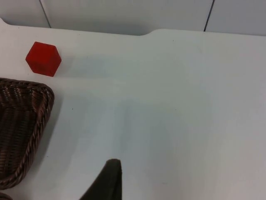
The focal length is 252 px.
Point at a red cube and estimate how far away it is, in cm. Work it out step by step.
Pixel: (43, 58)
Edge pixels: (27, 55), (60, 63)
Apparent size = sqrt((60 - 27)^2 + (63 - 55)^2) = 34 px
True size ≈ 7.1 cm
Distance from the camera = focal length * true size / apparent size = 252 * 7.1 / 34 = 52.6 cm
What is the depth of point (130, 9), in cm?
59.5
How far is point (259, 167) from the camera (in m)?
0.46
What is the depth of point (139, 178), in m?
0.45
